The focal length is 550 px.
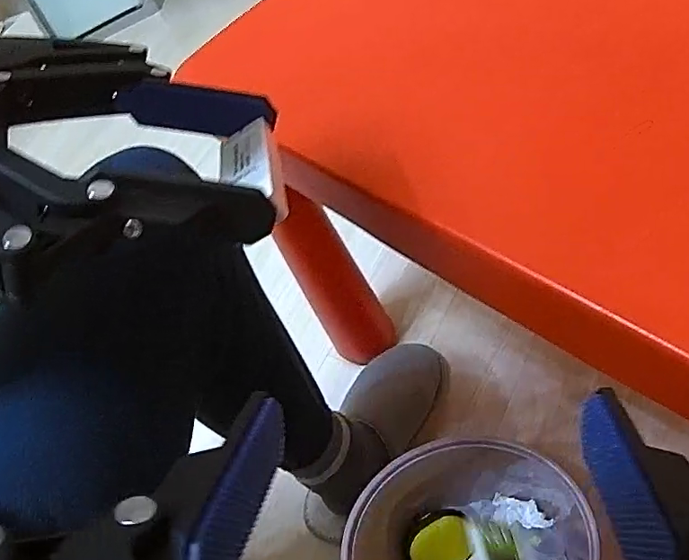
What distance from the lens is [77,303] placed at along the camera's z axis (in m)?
0.296

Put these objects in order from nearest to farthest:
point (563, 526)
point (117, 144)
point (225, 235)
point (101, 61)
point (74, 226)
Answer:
point (74, 226) < point (225, 235) < point (101, 61) < point (563, 526) < point (117, 144)

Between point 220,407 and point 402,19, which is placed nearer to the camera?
point 402,19

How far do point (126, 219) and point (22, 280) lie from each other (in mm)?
33

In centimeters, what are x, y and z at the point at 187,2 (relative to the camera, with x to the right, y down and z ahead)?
(-64.4, -105.7, 189.6)

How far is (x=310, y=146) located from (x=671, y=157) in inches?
7.54

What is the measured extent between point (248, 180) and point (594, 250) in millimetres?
139

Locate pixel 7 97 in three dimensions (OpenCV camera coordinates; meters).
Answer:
(-0.124, -0.063, 0.164)

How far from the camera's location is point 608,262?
204 mm

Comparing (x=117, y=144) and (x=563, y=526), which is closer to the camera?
(x=563, y=526)

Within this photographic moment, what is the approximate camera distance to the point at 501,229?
0.755 feet

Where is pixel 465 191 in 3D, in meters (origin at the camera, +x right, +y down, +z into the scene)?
(0.056, -0.041, 0.249)

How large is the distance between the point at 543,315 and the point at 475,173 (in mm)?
76

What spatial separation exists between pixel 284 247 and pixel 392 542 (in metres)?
0.324

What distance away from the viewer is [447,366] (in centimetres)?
71.7

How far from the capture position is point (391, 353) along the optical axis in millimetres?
719

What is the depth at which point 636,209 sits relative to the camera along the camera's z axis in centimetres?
21.2

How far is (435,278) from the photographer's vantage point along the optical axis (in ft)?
2.624

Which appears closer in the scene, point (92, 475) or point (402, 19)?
point (92, 475)

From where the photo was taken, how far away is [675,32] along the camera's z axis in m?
0.268

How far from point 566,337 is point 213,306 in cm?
23.6

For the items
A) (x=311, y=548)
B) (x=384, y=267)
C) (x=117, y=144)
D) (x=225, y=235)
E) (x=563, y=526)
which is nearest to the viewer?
(x=225, y=235)

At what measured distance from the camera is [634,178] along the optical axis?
0.221m
